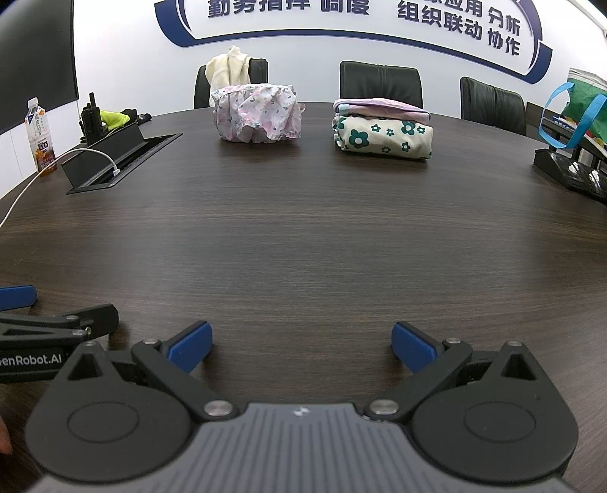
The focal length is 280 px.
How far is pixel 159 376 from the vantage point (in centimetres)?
6.5

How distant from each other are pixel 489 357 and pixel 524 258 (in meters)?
0.217

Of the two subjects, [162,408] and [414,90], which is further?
[414,90]

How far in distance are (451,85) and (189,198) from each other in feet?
9.404

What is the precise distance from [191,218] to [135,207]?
0.307 ft

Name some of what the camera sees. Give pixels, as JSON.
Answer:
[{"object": "bag", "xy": [576, 113]}]

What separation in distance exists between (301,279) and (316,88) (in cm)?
255.0

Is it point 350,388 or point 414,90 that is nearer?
point 350,388

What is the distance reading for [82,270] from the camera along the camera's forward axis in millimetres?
205

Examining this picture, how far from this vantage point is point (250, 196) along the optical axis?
1.000 feet

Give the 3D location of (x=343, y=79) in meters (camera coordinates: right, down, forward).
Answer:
(0.234, -1.028, 1.396)

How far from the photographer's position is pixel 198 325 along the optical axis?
12.1cm

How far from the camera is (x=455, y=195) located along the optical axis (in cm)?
32.1

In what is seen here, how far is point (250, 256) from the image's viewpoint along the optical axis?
0.222 metres

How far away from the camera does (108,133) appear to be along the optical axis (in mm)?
690

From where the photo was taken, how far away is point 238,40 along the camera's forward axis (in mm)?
1943

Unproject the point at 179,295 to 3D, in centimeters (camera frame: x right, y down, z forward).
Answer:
(-8.7, 2.7, 18.6)

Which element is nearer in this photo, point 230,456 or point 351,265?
point 230,456
